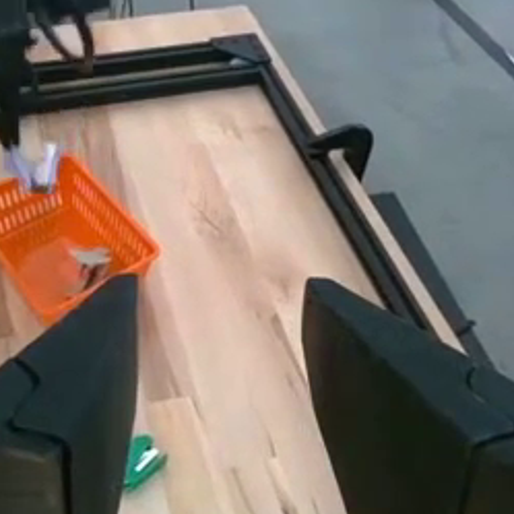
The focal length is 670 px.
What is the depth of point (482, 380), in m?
0.07
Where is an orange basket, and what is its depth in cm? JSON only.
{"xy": [38, 226], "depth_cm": 64.4}
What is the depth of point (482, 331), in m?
1.57
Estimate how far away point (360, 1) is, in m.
2.67
